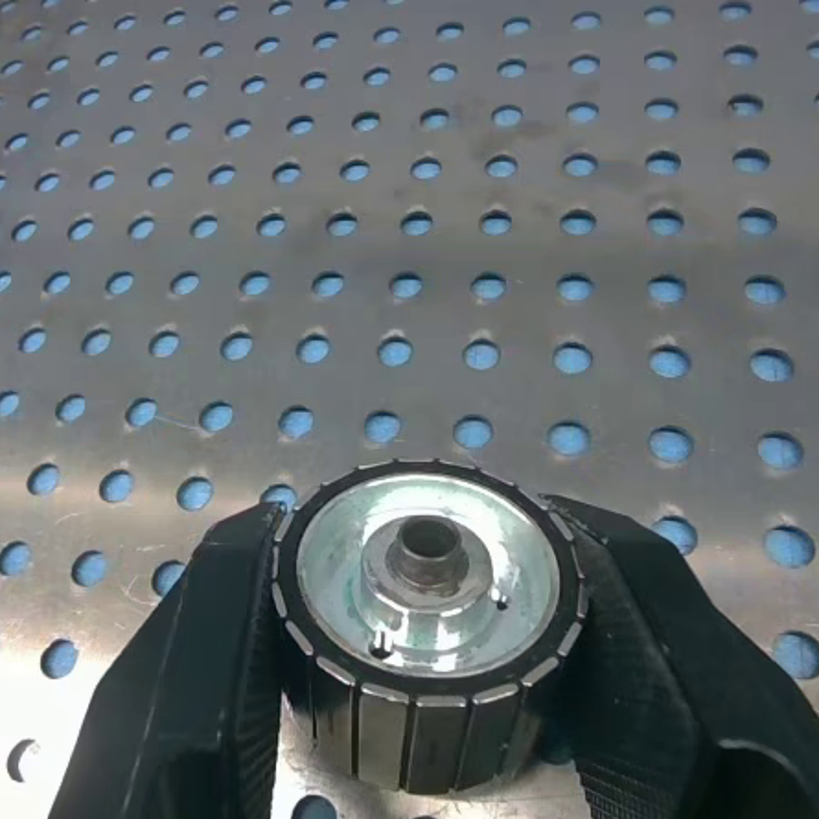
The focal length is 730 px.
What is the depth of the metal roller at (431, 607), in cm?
8.4
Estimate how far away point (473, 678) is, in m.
0.073
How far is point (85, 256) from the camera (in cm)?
16.9
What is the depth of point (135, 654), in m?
0.067
